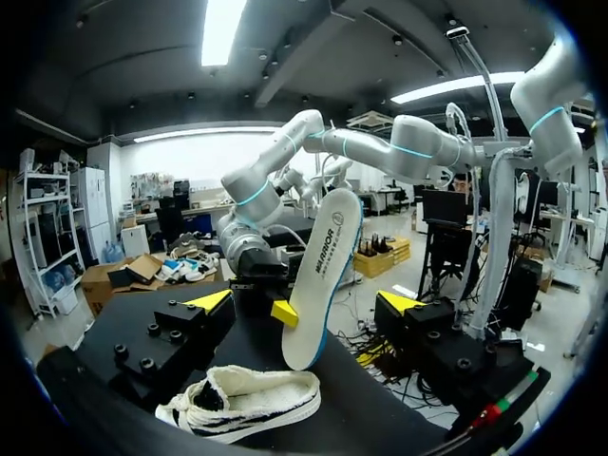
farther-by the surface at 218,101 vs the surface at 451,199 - 2.5 m
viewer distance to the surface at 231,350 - 0.3 m
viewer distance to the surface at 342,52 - 2.5 m
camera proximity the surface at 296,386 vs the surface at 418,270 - the surface at 296,386
